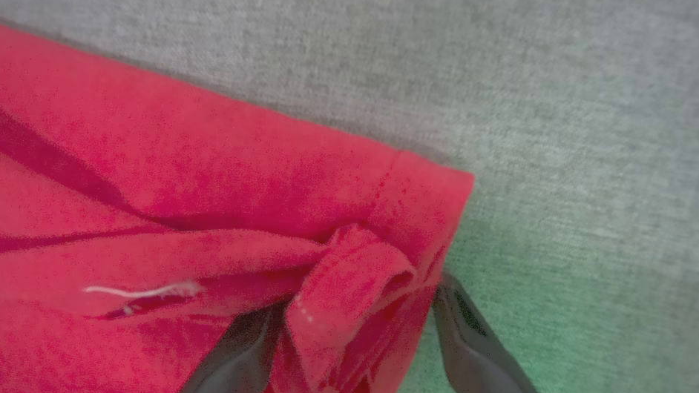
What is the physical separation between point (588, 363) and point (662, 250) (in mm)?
33

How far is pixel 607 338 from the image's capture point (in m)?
0.089

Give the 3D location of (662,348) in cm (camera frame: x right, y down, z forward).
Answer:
(7.8, 3.8, 8.7)

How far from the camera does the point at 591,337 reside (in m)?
0.089

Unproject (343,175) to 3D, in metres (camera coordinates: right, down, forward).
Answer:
(-0.001, -0.005, 0.088)

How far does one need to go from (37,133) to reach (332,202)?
0.081 m

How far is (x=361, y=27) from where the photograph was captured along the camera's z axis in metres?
0.095

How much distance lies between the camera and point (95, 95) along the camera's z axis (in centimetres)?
9.5

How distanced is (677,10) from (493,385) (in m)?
0.098

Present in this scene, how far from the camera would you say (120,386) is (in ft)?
0.321

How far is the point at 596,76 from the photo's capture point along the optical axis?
0.292ft

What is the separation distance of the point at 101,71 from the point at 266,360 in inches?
3.30

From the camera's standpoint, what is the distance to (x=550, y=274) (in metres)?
0.090

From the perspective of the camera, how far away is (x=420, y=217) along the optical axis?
3.33 inches

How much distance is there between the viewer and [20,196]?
0.093 meters

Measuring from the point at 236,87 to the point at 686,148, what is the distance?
0.112 m

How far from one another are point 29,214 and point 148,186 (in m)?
0.033

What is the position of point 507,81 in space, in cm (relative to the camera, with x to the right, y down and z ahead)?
(3.9, -2.8, 9.1)
